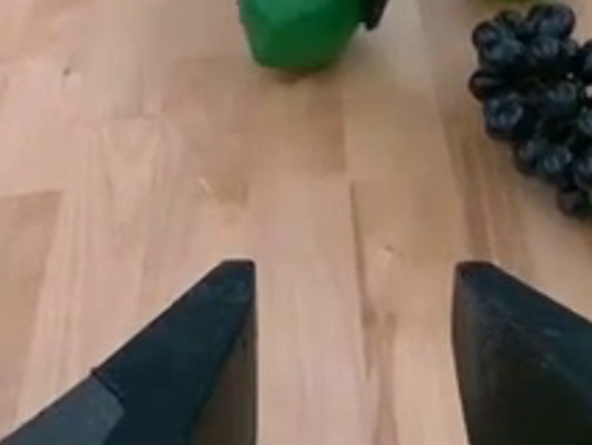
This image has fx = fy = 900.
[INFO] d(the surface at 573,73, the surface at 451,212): 8 cm
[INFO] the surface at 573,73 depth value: 40 cm
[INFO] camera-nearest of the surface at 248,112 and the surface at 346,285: the surface at 346,285
